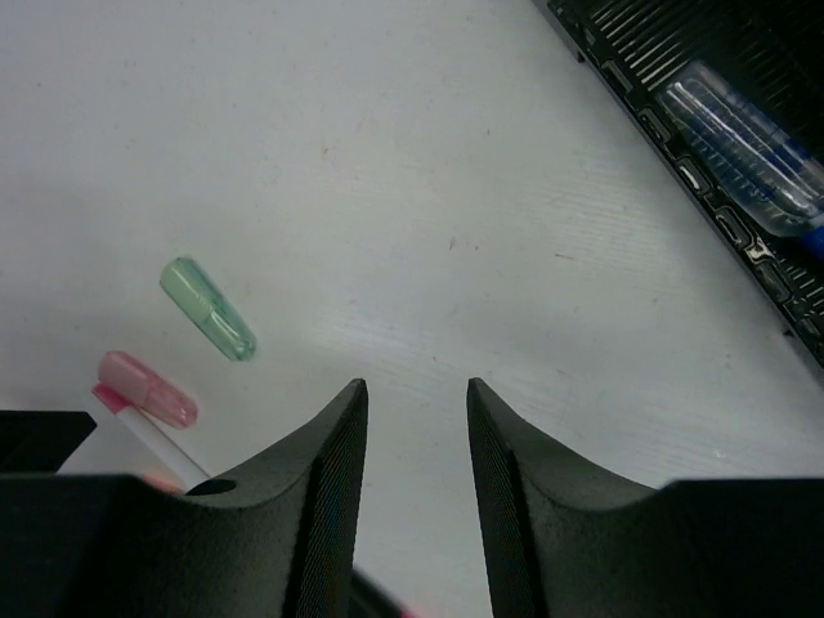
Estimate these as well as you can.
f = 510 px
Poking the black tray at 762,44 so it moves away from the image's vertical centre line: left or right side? Left.
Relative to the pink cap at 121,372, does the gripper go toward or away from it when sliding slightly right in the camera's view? Away from.
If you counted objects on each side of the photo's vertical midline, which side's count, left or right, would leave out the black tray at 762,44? Left.
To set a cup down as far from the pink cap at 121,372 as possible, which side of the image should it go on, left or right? Right.
